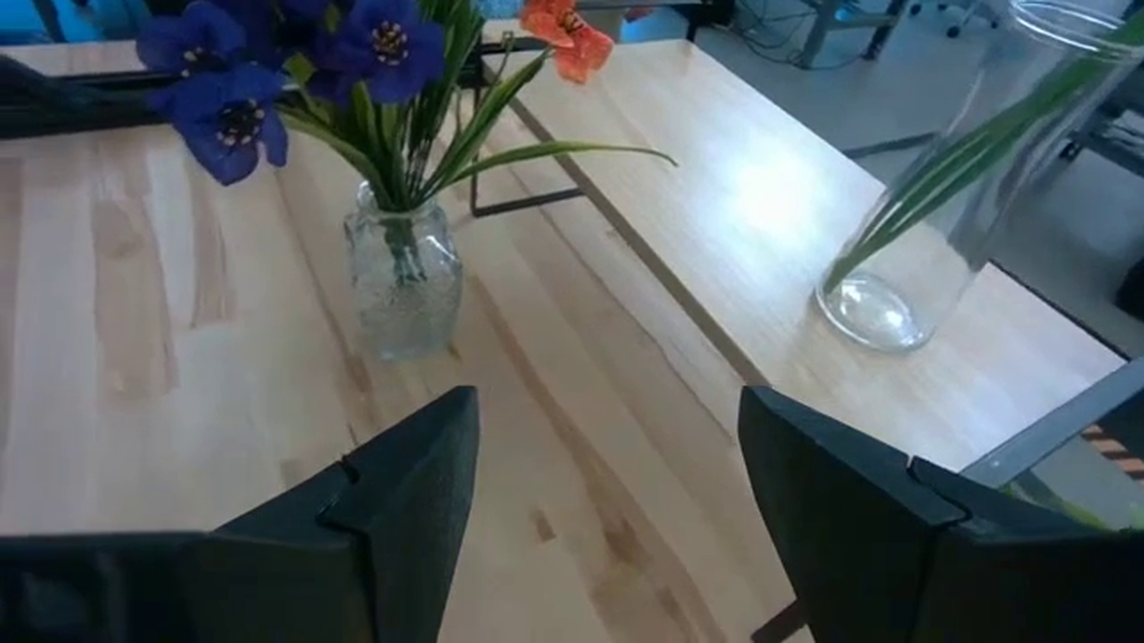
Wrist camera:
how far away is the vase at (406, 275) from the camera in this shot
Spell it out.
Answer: Fourteen inches
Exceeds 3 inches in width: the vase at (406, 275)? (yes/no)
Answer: No
